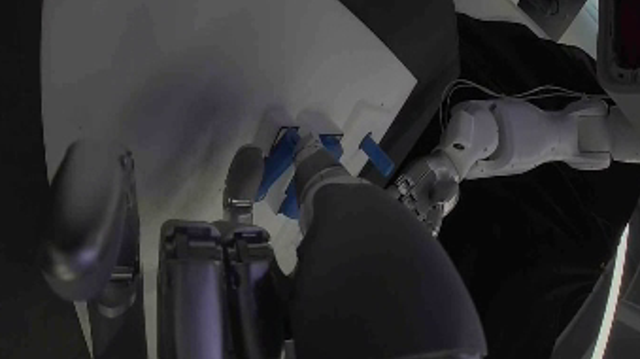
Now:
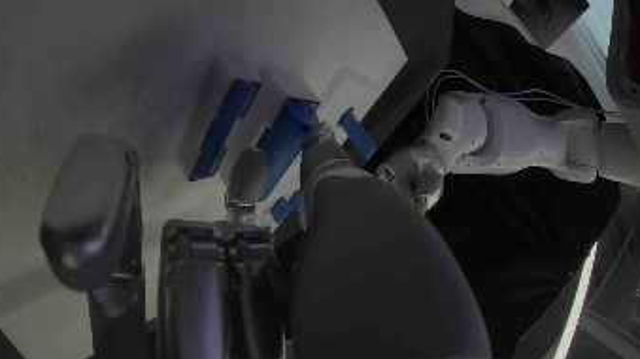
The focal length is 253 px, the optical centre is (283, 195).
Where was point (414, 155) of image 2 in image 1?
[431, 165]
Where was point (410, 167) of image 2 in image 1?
[427, 176]
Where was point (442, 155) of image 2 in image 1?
[457, 164]
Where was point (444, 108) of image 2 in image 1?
[457, 120]
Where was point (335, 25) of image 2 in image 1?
[347, 67]
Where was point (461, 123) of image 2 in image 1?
[473, 133]
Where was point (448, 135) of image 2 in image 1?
[461, 145]
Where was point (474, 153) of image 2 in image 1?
[488, 159]
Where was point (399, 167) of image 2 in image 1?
[417, 177]
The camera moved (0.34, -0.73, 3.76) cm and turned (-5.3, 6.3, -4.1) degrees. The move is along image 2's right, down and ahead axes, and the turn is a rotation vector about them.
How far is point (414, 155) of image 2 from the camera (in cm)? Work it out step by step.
In image 1: (431, 165)
Lens distortion: too large to triangulate
Depth by eye: about 35.6 cm
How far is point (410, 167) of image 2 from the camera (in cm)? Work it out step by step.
In image 1: (427, 176)
Lens distortion: too large to triangulate
Depth by eye: about 35.5 cm
